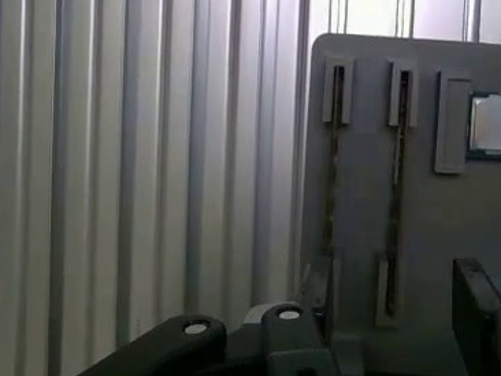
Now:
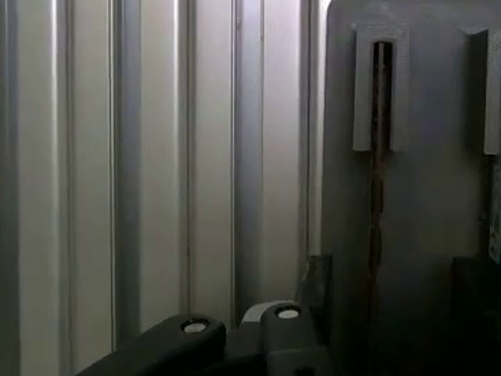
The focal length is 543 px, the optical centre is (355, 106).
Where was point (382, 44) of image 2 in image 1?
[338, 67]
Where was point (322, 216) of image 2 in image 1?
[305, 159]
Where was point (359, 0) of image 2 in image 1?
[329, 41]
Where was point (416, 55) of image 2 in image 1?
[359, 72]
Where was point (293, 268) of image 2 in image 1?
[288, 189]
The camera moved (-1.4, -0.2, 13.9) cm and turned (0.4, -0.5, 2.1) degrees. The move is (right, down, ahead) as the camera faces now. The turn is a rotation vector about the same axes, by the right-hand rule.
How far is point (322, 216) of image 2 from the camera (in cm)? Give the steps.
Match in image 1: (305, 159)
Lens distortion: small
Corrected for the turn = (305, 159) rotated by (-0.4, 0.5, -2.1) degrees = (312, 164)
Shift in y = 164 - 216 = -52 px
Pixels from centre = 164 - 106 = 58 px
Depth = (focal length * move down - pixels from centre * move ahead) / shift = (543 * (-0.2) - 58 * 13.9) / (-52) = (-108.6 - 806.2) / (-52) = -914.8 / (-52) = 17.6 cm
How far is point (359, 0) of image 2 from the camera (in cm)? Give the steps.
Match in image 1: (329, 41)
Lens distortion: small
Corrected for the turn = (329, 41) rotated by (-0.4, 0.5, -2.1) degrees = (331, 46)
Shift in y = 46 - 0 = 46 px
Pixels from centre = 46 - 106 = -60 px
Depth = (focal length * move down - pixels from centre * move ahead) / shift = (543 * (-0.2) - (-60) * 13.9) / 46 = (-108.6 - (-834)) / 46 = 725.4 / 46 = 15.8 cm
